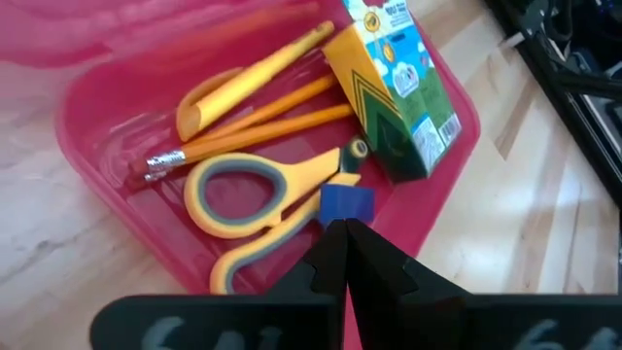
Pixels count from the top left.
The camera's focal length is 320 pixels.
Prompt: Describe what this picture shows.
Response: A dark gripper reaches toward an open pink container on a wooden surface, which holds scissors, pencils, a yellow marker-like item, a small blue block and a crayon box.

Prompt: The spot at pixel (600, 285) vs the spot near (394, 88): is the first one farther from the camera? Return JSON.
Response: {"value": true}

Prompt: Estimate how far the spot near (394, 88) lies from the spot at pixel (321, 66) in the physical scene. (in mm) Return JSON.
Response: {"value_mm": 54}

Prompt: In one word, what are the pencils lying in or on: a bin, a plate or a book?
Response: Bin

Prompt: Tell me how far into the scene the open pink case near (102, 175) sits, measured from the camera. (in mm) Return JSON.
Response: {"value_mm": 122}

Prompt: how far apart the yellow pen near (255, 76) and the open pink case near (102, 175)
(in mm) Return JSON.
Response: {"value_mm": 84}

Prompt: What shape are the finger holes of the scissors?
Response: They are rounded, oval loops.

